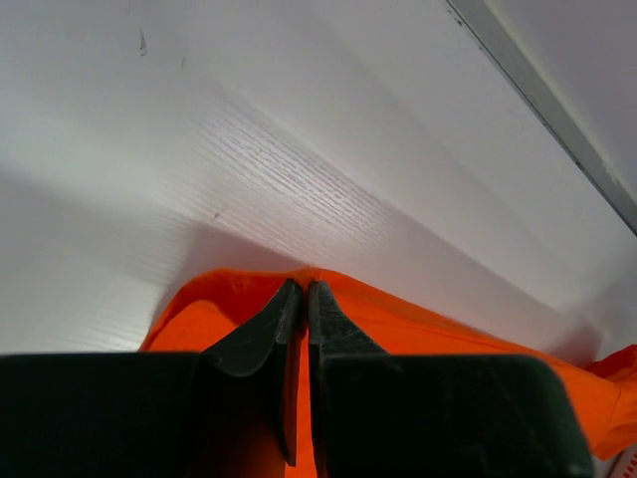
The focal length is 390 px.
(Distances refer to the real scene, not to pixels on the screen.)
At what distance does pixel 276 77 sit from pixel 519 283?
0.950 ft

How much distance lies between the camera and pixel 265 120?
225mm

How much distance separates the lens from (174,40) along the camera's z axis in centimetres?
19.5

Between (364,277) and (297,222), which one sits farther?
(364,277)

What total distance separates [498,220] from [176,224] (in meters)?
0.261

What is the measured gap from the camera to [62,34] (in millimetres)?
174

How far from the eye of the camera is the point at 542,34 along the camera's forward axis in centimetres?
29.4

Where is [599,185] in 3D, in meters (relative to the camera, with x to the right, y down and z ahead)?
(0.299, -0.063, 0.414)

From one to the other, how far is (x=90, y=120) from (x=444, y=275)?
0.868 feet

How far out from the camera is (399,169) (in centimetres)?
27.5

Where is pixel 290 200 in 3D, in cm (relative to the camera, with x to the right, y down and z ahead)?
(-1.9, -2.7, 24.3)

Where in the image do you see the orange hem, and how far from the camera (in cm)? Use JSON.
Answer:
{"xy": [418, 319], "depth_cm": 30.6}

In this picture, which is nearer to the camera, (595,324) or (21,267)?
(21,267)

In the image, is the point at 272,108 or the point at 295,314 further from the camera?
the point at 272,108

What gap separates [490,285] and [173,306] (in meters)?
0.268

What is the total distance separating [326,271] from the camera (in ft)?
0.854

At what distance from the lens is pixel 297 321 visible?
0.118m

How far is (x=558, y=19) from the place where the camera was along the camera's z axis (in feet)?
0.901
